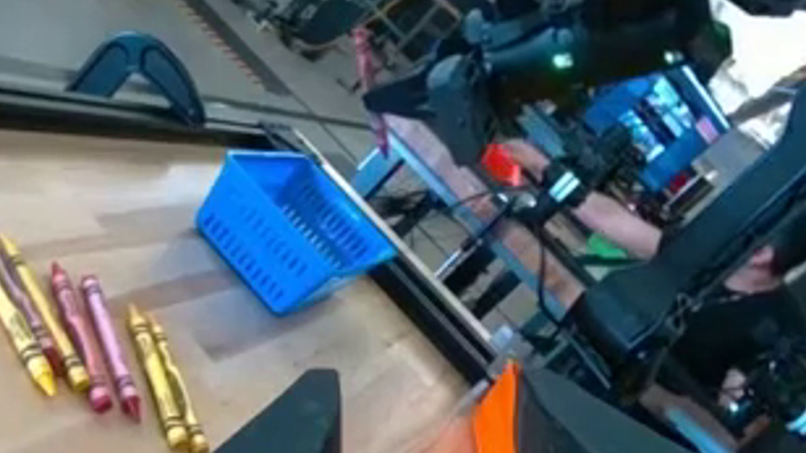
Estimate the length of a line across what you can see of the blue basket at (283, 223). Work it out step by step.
True size ≈ 10.8 cm
Edges: (225, 158), (337, 283)
Size in pixels = √((337 − 225)² + (283 − 158)²) = 168 px
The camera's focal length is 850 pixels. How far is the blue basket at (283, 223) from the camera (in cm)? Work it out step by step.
Distance from the camera = focal length × true size / size in pixels = 850 × 10.8 / 168 = 54.6 cm
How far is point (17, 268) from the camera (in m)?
0.388
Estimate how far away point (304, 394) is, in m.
0.094
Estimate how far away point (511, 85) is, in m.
0.507
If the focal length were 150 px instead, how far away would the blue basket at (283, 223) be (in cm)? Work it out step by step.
Distance from the camera = focal length × true size / size in pixels = 150 × 10.8 / 168 = 9.6 cm
